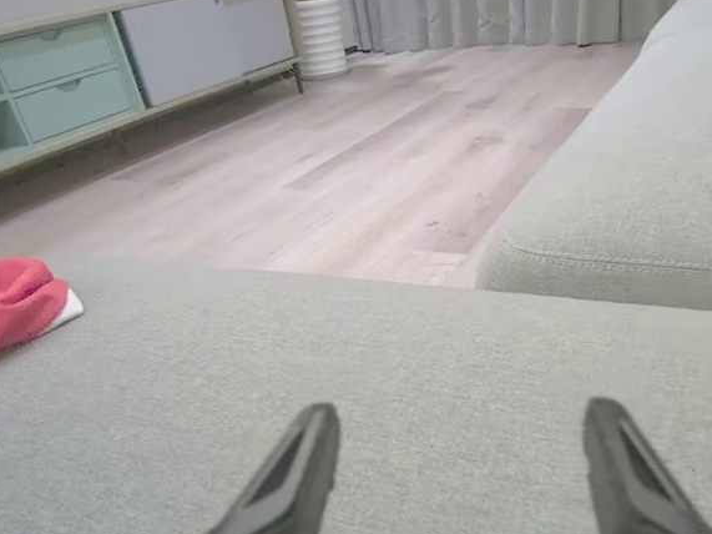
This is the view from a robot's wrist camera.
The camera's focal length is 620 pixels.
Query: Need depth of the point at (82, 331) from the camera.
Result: roughly 0.46 m
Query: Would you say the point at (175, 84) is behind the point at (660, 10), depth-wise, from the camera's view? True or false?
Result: false
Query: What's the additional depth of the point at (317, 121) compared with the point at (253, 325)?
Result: roughly 2.17 m
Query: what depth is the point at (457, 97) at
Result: roughly 2.62 m
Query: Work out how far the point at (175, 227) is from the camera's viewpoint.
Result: roughly 1.77 m
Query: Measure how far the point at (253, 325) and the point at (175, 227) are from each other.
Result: roughly 1.41 m
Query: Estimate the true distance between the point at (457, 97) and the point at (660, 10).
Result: roughly 1.39 m
